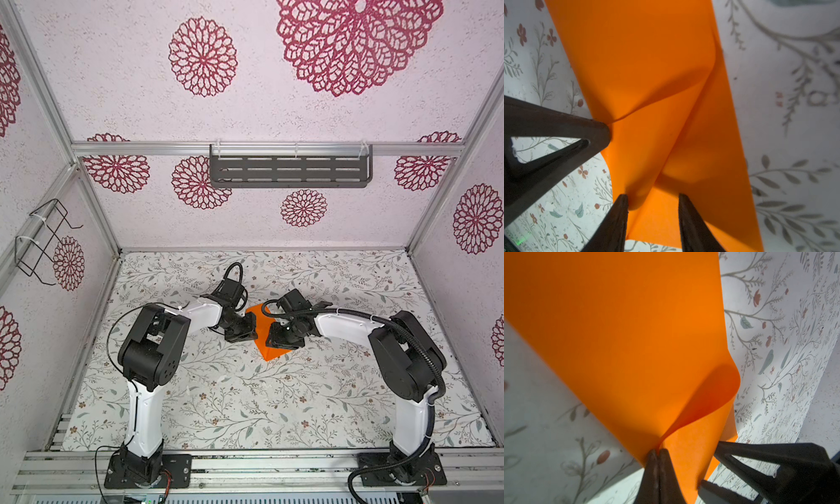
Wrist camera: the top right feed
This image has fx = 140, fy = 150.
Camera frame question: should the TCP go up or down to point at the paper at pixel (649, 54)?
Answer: up
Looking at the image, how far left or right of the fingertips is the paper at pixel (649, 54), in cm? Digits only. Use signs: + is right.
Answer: -0.1
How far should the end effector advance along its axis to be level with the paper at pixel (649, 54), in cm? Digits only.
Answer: 2.9
